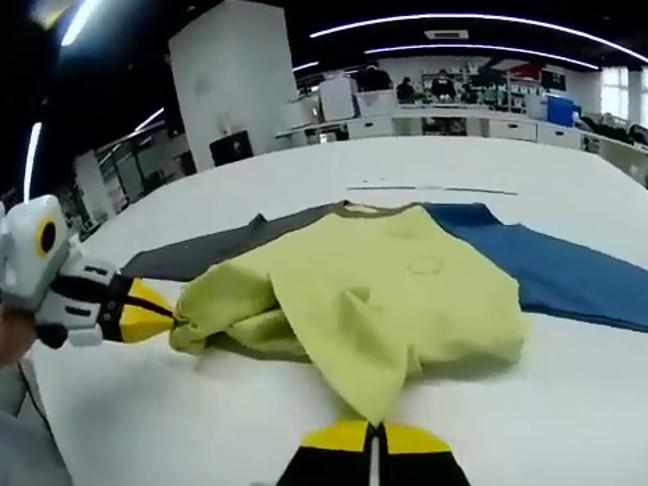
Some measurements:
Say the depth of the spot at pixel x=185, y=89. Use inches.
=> Approx. 101.1 inches.
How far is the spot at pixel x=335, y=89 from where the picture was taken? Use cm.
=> Approx. 219.7 centimeters.
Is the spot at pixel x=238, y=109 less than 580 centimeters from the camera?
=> Yes.
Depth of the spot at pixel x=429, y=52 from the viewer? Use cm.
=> Approx. 466.9 centimeters.
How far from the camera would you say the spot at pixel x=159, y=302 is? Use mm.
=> Approx. 203 millimeters.
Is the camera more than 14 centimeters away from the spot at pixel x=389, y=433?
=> No.
